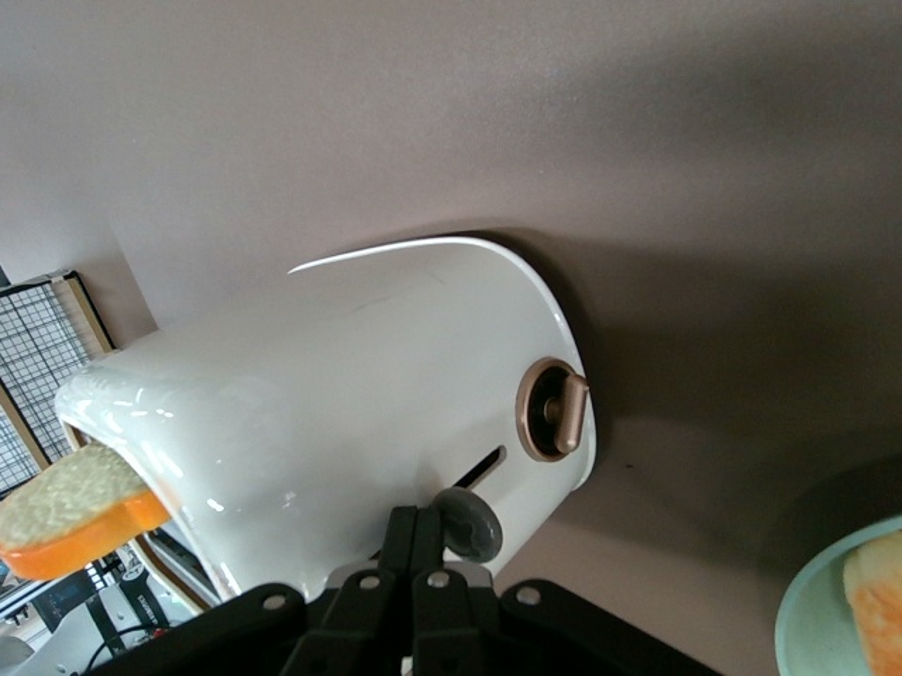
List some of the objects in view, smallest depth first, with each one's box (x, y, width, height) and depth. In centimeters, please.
1. white toaster: [56, 237, 540, 363], 14.8 cm
2. orange toy bread slice: [0, 442, 169, 138], 19.3 cm
3. light green plate: [775, 517, 127, 159], 20.4 cm

